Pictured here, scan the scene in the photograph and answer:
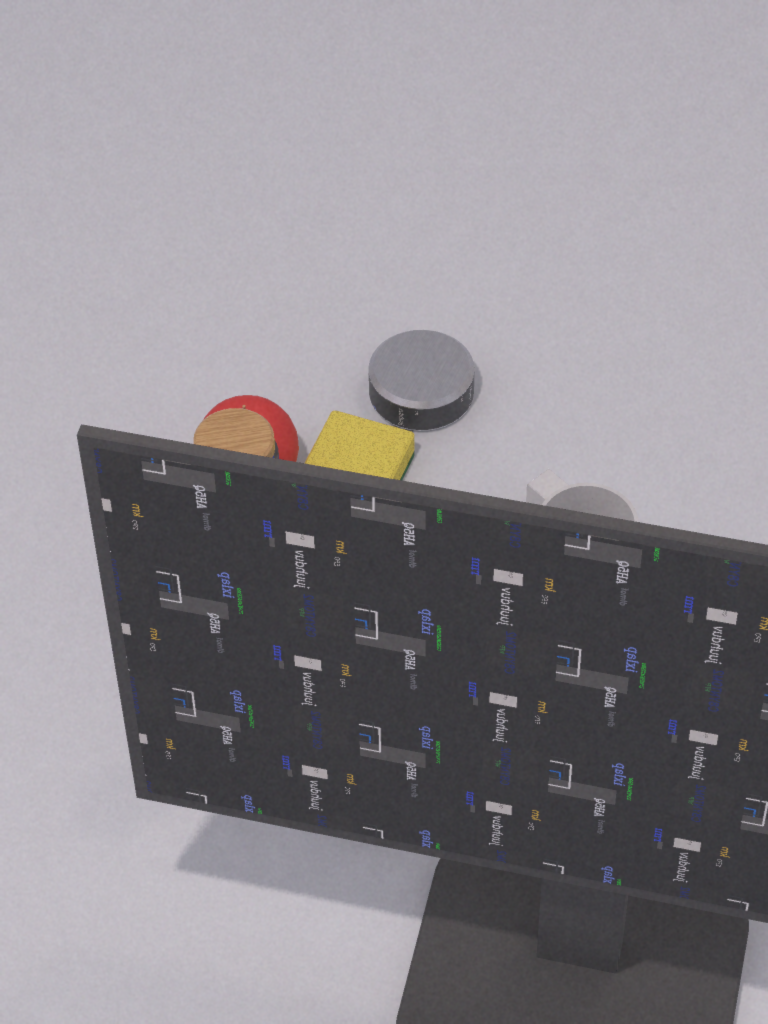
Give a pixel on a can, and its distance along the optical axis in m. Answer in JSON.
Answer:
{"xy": [421, 380], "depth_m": 2.027}

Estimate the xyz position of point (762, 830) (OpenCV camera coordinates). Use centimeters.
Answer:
(22.7, 19.1, 152.7)

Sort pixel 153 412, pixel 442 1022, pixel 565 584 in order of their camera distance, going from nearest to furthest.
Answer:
pixel 565 584
pixel 442 1022
pixel 153 412

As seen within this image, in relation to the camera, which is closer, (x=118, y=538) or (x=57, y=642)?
(x=118, y=538)

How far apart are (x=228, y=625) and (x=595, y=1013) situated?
0.413 meters

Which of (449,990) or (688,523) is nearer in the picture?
(449,990)

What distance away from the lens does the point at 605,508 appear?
74.98 inches

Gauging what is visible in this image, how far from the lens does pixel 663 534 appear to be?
1.337m

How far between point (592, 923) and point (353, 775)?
21.0 cm

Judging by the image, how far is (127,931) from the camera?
69.24 inches

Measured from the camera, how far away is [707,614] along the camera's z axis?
137.7 cm

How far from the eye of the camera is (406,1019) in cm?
170.3

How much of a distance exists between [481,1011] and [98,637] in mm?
425

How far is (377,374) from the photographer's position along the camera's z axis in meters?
2.032

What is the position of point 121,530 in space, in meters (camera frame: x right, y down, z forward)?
(-0.149, 0.010, 1.445)

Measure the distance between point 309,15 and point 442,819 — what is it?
1.006 metres

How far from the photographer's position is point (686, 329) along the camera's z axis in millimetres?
2106

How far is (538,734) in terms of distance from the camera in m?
1.504
